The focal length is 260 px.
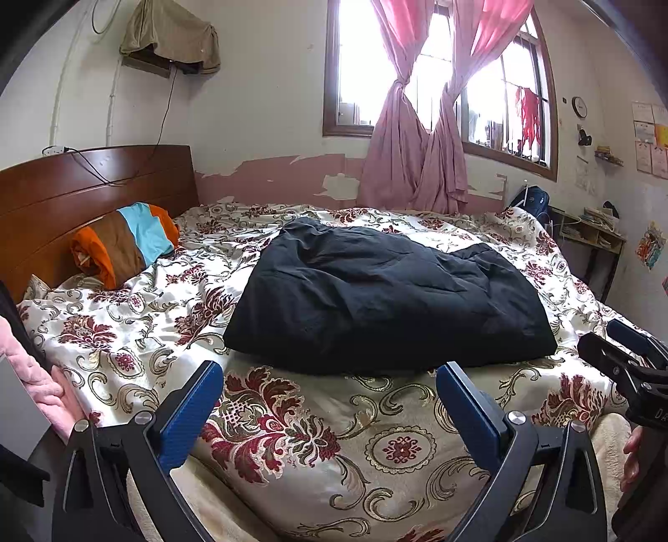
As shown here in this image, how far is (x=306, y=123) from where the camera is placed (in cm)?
130.3

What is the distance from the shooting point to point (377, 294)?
338mm

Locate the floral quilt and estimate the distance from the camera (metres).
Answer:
(125,334), 0.425 metres

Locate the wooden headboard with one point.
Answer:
(83, 188)

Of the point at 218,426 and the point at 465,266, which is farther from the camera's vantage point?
the point at 465,266

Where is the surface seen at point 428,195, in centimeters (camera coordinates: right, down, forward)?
(59.1, -56.8, 138.4)

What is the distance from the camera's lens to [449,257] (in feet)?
1.457

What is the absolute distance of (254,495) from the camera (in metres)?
0.194

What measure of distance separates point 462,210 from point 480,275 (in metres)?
1.281

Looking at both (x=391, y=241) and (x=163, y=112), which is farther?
(x=163, y=112)

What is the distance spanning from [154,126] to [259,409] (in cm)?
151.9

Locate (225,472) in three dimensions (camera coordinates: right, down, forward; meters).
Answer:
(-0.109, 0.191, 0.203)

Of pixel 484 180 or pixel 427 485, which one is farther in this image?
pixel 484 180

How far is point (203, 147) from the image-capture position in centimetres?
135.9

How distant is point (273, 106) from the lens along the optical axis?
49.30 inches

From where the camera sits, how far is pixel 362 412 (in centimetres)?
30.2

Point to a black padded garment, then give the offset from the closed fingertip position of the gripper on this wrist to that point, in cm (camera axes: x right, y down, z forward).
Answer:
(388, 296), offset (7.8, -2.7, 20.2)

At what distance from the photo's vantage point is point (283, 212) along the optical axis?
49.20 inches

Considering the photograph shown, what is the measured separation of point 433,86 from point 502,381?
67.56 inches

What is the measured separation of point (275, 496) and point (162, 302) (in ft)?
1.798
